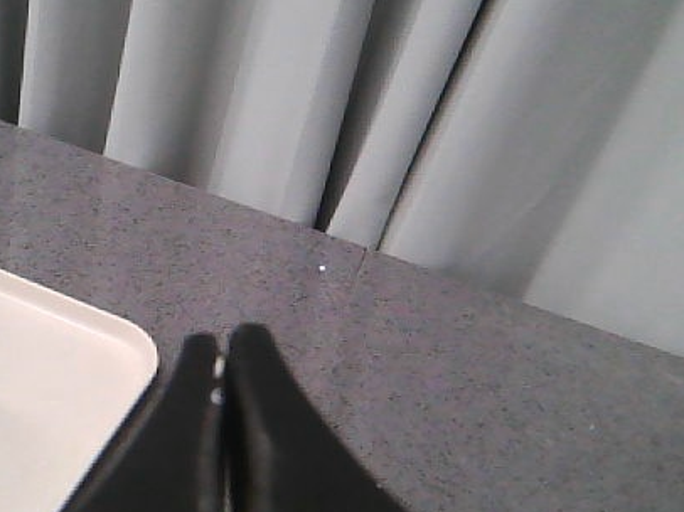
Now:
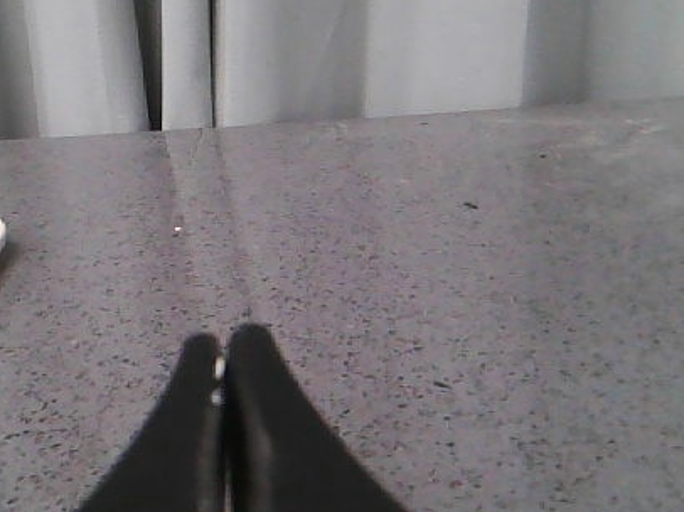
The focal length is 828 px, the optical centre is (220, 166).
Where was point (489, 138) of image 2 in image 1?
[650, 407]
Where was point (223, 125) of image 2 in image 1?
[386, 253]
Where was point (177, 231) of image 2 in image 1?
hidden
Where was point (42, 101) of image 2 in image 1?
[225, 158]
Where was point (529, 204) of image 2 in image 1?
out of view
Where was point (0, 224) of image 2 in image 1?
[154, 352]
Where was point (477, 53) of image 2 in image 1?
[675, 291]
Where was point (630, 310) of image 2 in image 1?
out of view
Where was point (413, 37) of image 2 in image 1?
[615, 244]
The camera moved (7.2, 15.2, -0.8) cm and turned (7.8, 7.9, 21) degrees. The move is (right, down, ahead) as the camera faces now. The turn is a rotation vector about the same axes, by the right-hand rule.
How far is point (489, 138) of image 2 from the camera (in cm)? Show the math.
Match in image 1: (650, 407)
Lens distortion: small
With the camera's turn undone = (650, 407) rotated by (-7.8, -7.9, -21) degrees = (603, 363)
Shift in y = 363 - 138 = 225 px
Pixels from centre = 363 - 166 = 197 px
Depth = (focal length × move down - pixels from centre × move ahead) / shift = (828 × 15.2 - 197 × (-0.8)) / 225 = (12585.6 - (-157.6)) / 225 = 12743.2 / 225 = 56.6 cm
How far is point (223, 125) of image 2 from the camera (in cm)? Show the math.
Match in image 1: (386, 253)
Lens distortion: small
With the camera's turn undone = (386, 253) rotated by (-7.8, -7.9, -21) degrees = (314, 319)
Shift in y = 319 - 125 = 194 px
Pixels from centre = 319 - 166 = 153 px
Depth = (focal length × move down - pixels from centre × move ahead) / shift = (828 × 15.2 - 153 × (-0.8)) / 194 = (12585.6 - (-122.4)) / 194 = 12708 / 194 = 65.5 cm
